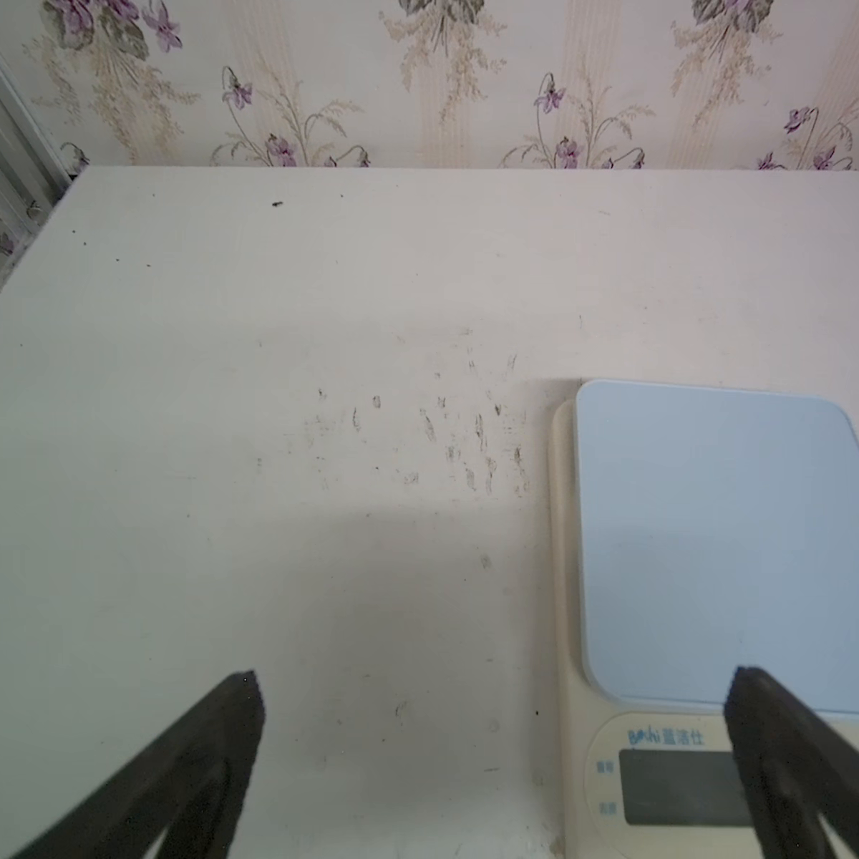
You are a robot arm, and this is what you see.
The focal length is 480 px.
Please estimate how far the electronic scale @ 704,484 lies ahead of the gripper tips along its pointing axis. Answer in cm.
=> 10 centimeters.
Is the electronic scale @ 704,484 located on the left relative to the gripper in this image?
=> No.
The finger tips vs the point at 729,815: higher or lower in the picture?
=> Higher.
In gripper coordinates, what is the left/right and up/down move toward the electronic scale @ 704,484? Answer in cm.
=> Right: 8 centimeters, down: 2 centimeters.
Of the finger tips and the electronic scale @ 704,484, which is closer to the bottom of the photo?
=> The finger tips.
